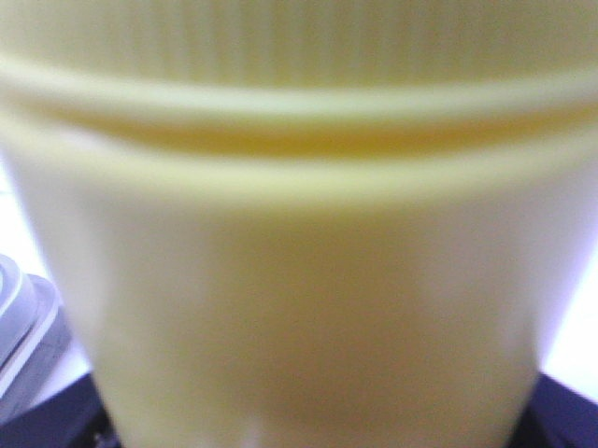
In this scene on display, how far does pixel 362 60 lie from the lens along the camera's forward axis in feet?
0.764

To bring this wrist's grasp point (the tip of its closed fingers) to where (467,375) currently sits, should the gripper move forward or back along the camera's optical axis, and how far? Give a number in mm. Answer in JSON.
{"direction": "back", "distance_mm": 20}

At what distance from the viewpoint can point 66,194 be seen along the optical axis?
0.181 m

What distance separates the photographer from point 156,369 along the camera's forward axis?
103 millimetres

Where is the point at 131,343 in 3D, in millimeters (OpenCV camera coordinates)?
(-41, 32, 115)

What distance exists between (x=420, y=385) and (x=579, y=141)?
6.82 inches

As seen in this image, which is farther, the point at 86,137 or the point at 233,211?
the point at 86,137

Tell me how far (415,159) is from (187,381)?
0.118 m

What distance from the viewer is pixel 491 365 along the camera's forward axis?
0.335ft

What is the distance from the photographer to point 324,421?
93 mm

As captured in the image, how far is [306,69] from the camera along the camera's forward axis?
23.5 cm

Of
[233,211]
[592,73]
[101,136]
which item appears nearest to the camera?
[233,211]

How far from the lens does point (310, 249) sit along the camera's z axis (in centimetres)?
12.9

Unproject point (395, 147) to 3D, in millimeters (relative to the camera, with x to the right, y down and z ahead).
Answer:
(38, -25, 174)

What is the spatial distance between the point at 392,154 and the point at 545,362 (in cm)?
10.3

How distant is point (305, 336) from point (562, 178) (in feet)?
0.461

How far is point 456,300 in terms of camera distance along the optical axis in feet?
0.411

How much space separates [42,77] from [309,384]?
18.5 cm

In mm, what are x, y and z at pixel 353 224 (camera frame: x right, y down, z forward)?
(17, 3, 135)

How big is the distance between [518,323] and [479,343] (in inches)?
1.50

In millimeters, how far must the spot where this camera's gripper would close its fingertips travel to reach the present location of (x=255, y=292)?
18

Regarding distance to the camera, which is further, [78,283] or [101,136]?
[101,136]

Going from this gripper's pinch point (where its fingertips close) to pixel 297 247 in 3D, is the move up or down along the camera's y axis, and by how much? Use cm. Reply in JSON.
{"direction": "up", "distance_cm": 2.2}

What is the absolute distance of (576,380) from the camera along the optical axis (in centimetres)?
17.7

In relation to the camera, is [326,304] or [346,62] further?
[346,62]

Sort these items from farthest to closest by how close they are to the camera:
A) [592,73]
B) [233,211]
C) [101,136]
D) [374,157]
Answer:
[592,73] → [101,136] → [374,157] → [233,211]

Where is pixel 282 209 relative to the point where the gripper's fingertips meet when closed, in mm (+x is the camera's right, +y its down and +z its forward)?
(-7, -33, 25)
